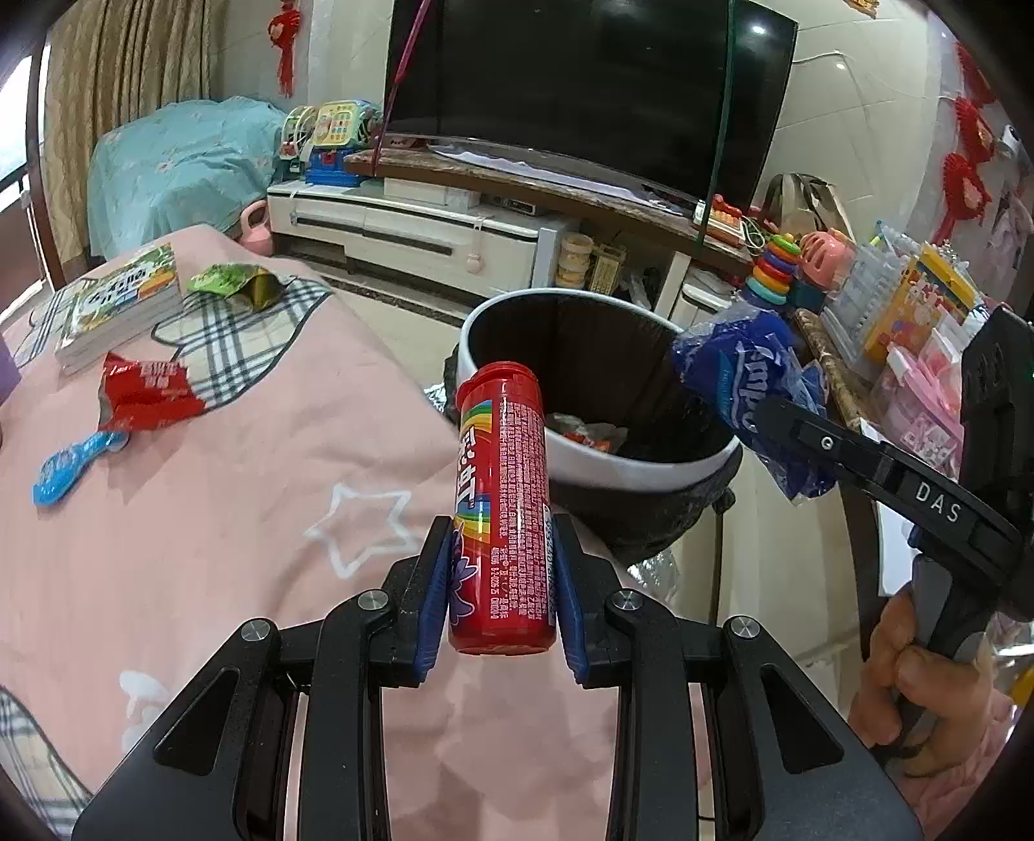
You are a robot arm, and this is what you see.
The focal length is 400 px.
Input: Copying the photo's arrangement of the red candy tube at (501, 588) and the blue wrapper onto a shelf, which side would the red candy tube occupy, left or right?
Output: left
Input: If the camera were centred on the blue wrapper and should pan to centre the red candy tube, which pan direction would be an error, left or right?
Output: right
